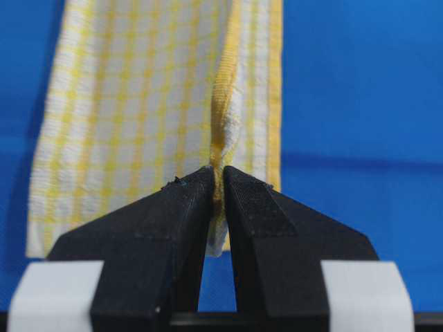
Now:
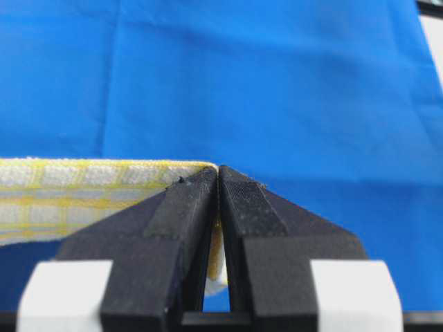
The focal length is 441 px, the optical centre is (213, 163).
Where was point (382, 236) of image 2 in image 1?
out of view
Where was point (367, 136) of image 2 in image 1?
out of view
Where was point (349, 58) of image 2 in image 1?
out of view
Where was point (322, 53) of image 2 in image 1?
out of view
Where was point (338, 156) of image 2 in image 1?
out of view
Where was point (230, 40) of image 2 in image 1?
out of view
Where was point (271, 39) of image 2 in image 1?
out of view
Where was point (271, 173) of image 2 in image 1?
out of view
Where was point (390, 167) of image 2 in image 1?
out of view
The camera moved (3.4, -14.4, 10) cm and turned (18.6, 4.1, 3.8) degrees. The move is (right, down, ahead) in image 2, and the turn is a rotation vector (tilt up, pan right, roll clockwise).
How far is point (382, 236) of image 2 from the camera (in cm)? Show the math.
In image 1: out of view, so can't triangulate
Estimated depth ~ 30.5 cm
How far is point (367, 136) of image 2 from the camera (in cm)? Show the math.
In image 1: out of view, so can't triangulate
Estimated depth ~ 35.4 cm
